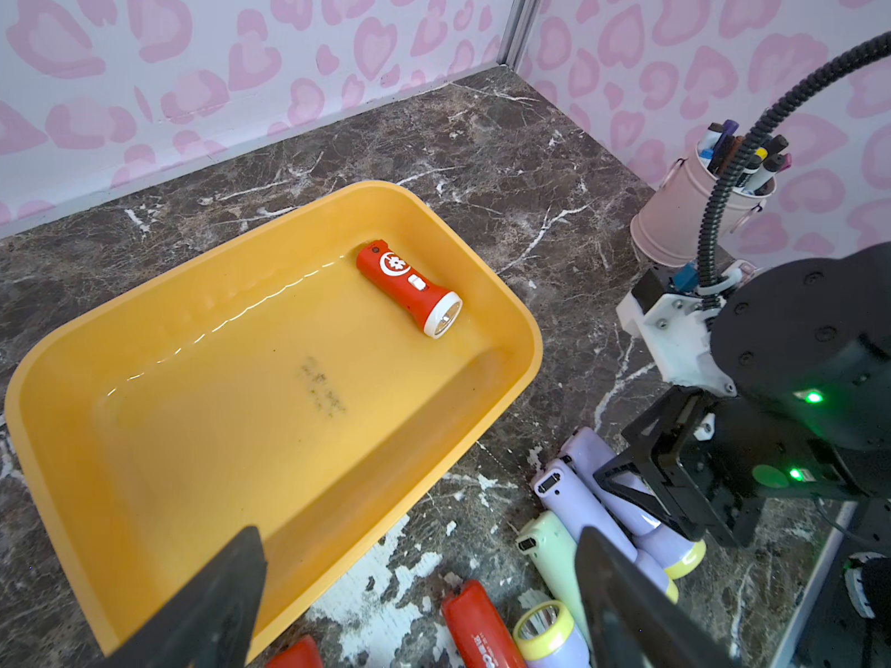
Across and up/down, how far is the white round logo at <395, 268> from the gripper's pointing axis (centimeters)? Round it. The gripper should go 2 centimeters left and 3 centimeters down.
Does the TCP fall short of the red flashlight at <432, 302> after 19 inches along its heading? no
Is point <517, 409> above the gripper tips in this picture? Yes.
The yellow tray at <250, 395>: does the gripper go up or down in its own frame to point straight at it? For pointing at the yellow tray at <250, 395>, the required vertical shift in gripper coordinates is down.
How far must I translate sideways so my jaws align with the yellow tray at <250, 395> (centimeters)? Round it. From here, 15 centimeters left.
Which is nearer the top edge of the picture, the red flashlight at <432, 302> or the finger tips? The red flashlight at <432, 302> is nearer the top of the picture than the finger tips.
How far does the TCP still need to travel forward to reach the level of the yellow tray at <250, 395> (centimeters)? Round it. 21 centimeters ahead.
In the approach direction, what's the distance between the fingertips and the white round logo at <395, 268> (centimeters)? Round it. Looks like 30 centimeters.
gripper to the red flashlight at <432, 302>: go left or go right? Right, no doubt.
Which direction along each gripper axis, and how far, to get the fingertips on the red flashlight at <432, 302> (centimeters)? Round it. Using the gripper's own axes, the move from the fingertips to the red flashlight at <432, 302> is 1 centimeter right, 5 centimeters down and 27 centimeters forward.
